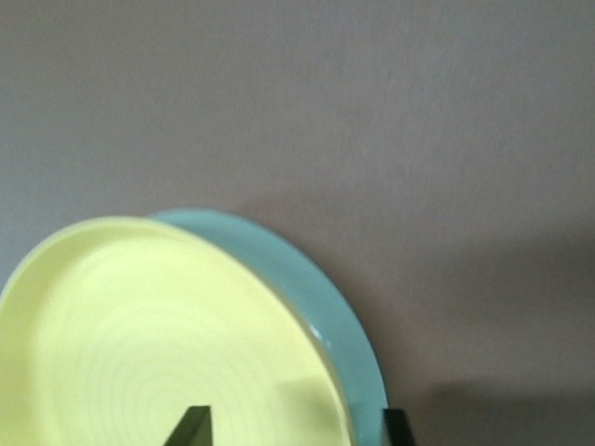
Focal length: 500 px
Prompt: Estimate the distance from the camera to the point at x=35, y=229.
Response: From the lens, the point at x=35, y=229 is about 28.3 cm away.

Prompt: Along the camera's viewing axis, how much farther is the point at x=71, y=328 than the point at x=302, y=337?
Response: The depth of the point at x=71, y=328 minus the depth of the point at x=302, y=337 comes out to 6.4 cm.

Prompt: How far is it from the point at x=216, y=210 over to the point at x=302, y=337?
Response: Taking depth into account, the point at x=216, y=210 and the point at x=302, y=337 are 7.7 cm apart.

